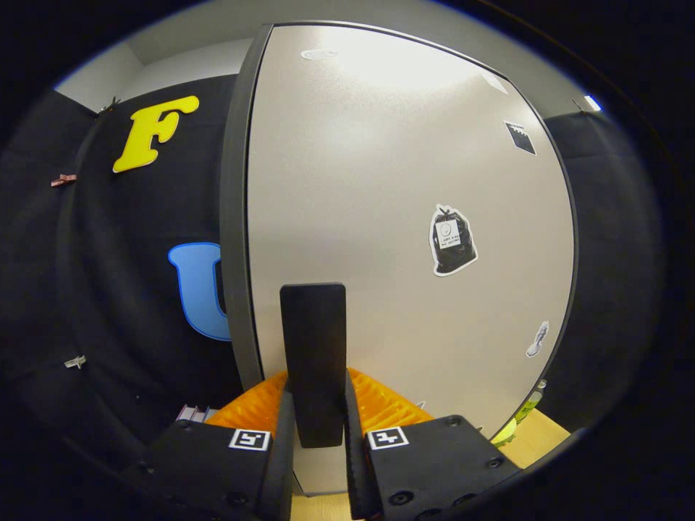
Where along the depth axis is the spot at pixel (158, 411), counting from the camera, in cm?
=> About 40.7 cm
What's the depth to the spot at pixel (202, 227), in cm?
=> About 52.7 cm
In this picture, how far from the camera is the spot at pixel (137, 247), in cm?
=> About 46.6 cm
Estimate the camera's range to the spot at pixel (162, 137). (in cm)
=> About 46.0 cm
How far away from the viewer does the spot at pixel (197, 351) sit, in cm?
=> About 52.0 cm
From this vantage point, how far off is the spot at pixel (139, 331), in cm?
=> About 46.0 cm
